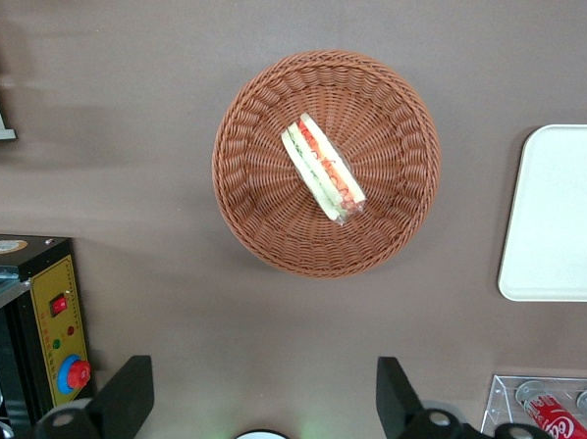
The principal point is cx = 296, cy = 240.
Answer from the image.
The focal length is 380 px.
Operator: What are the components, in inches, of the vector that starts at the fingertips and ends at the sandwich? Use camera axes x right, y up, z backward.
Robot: (1.7, 5.4, -11.3)
